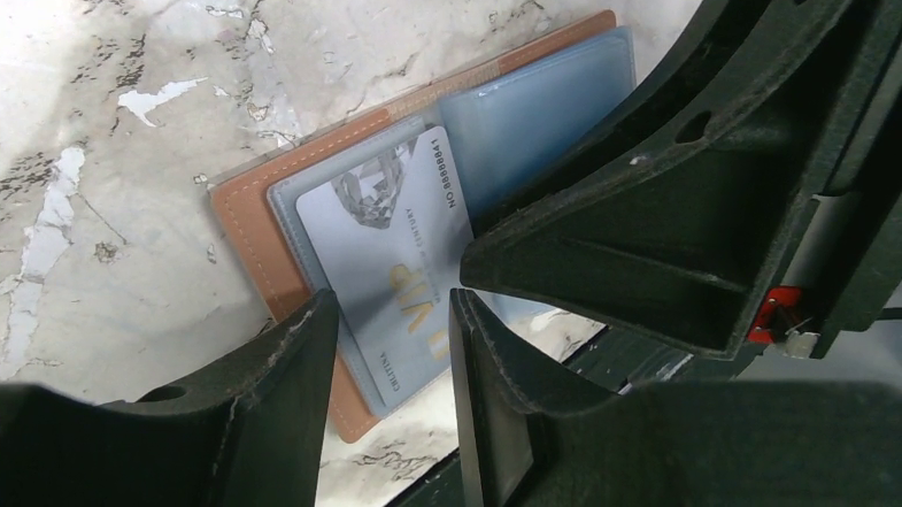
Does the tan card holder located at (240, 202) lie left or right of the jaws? left
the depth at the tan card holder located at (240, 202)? about 0.138 metres
